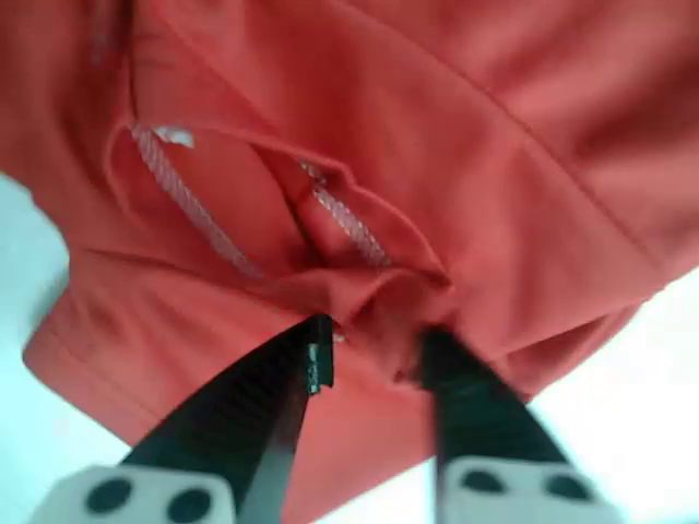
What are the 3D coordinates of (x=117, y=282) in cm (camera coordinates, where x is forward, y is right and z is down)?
(13.0, -5.9, 0.7)

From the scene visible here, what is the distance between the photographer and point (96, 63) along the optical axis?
0.115 m

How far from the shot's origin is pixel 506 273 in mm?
130

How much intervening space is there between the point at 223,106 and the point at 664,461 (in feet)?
0.593

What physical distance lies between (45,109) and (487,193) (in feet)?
0.353

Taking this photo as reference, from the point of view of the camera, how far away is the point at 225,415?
94mm

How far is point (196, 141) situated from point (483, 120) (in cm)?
6.9

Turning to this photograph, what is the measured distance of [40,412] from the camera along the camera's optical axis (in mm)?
159

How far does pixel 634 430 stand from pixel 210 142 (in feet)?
0.523

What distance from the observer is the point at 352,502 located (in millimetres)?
174

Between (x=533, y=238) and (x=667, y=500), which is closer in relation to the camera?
(x=533, y=238)

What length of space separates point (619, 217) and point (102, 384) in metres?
0.148

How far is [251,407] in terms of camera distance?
96 mm

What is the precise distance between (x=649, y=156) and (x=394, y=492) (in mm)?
131

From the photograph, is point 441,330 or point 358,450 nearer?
point 441,330

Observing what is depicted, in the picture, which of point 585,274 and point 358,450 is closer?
point 585,274

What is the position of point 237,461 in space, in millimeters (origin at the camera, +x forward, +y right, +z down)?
(83, -18, 34)

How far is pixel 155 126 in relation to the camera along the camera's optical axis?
0.117m

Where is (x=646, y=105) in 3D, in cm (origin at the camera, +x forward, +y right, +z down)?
(11.6, 7.0, -3.5)

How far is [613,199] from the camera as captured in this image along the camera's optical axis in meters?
0.120

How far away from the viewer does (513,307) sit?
0.434 feet
